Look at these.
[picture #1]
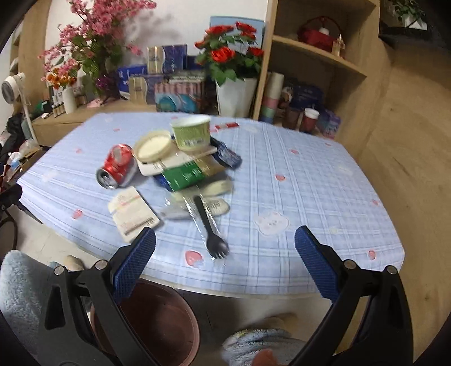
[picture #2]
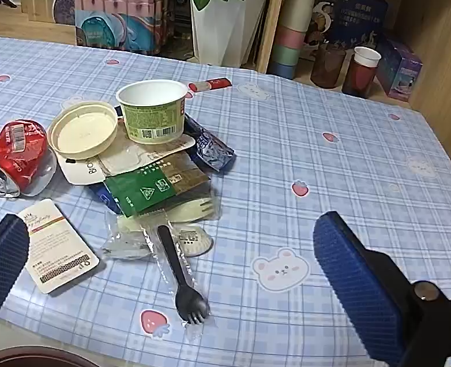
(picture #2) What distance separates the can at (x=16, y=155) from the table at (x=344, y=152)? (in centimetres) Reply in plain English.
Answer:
That's roughly 50.3 cm.
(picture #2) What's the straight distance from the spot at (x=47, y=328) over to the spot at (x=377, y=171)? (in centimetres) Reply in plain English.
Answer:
approx 52.7 cm
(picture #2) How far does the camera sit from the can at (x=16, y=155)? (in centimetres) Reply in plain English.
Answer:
It's about 38.7 cm away.
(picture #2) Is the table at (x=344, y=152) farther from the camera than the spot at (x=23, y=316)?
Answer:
Yes.
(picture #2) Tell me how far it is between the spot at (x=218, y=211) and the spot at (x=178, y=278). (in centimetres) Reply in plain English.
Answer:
Around 12.3 cm, point to point.
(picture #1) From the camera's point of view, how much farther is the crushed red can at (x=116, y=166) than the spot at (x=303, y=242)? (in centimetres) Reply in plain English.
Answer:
Around 20.8 cm, I think.
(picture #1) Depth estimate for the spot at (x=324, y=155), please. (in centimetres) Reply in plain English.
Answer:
Its depth is about 53.8 cm.
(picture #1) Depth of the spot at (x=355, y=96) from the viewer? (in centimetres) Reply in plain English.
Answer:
52.8 cm from the camera.
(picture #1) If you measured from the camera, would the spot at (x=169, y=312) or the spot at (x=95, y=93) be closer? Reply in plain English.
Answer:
Should be the spot at (x=169, y=312).
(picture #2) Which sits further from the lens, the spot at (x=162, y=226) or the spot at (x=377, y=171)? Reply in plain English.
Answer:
Probably the spot at (x=377, y=171).
